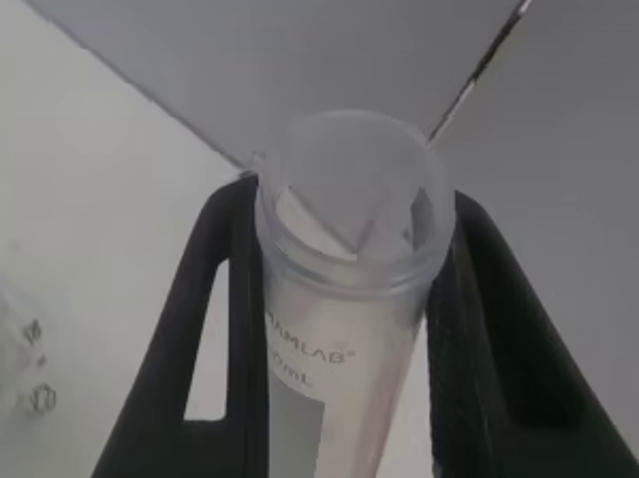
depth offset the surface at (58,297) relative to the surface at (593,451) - 0.32 m
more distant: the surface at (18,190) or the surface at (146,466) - the surface at (18,190)
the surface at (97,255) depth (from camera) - 0.41 m
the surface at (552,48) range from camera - 0.27 m
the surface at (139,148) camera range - 0.46 m
